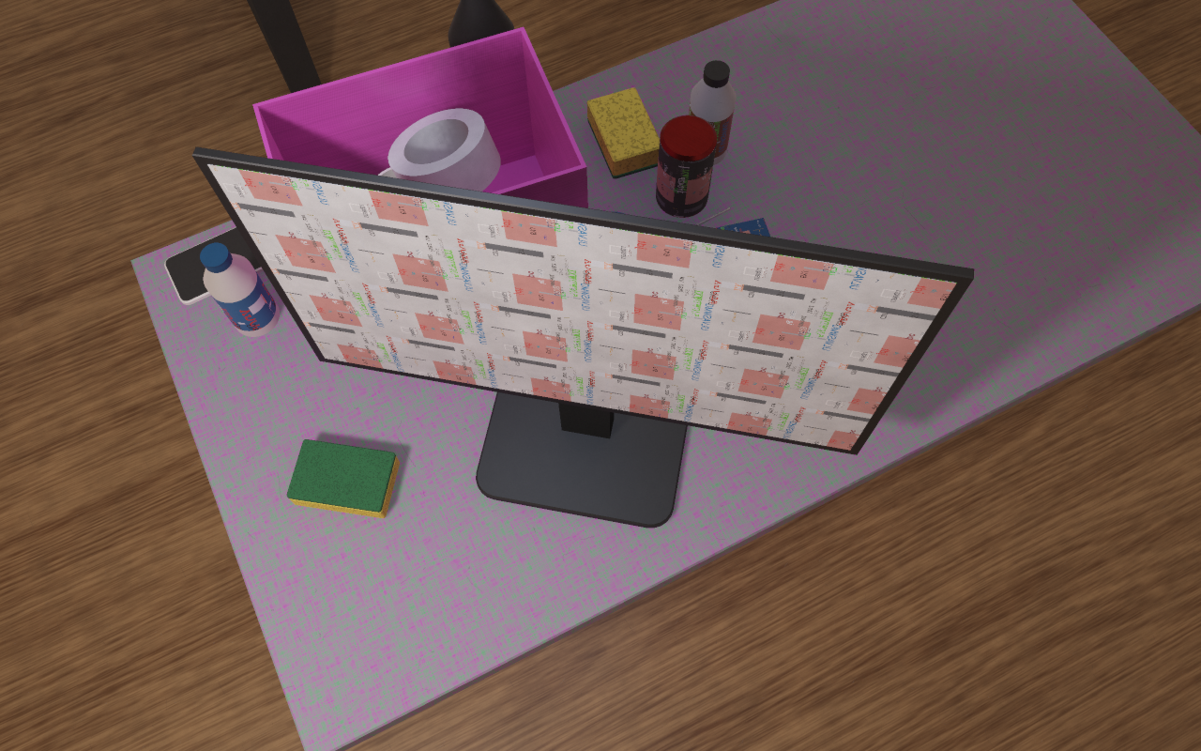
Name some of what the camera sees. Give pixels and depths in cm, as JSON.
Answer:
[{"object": "monitor", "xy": [587, 323], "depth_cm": 82.7}]

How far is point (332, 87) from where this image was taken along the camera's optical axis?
3.413ft

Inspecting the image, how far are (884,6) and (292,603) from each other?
1.098 meters

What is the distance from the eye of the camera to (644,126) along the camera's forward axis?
1236 millimetres

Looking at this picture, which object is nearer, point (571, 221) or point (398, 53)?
point (571, 221)

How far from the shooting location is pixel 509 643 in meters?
1.008

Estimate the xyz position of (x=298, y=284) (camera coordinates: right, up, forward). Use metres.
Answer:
(-0.267, 0.080, 0.867)

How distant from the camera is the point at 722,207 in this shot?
1.230 m

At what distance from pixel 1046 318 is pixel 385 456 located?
0.784 m

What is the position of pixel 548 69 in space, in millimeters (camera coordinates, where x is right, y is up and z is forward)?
(-126, 737, 2363)

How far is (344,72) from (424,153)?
4.620 feet

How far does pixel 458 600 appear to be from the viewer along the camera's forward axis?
1027 mm

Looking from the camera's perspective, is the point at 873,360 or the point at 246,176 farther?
the point at 873,360

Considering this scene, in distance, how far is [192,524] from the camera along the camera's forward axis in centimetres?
189.6

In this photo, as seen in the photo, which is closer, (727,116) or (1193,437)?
(727,116)

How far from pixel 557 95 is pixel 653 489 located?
566mm

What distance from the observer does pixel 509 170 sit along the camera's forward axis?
49.35 inches

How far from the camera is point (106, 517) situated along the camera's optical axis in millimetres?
1903
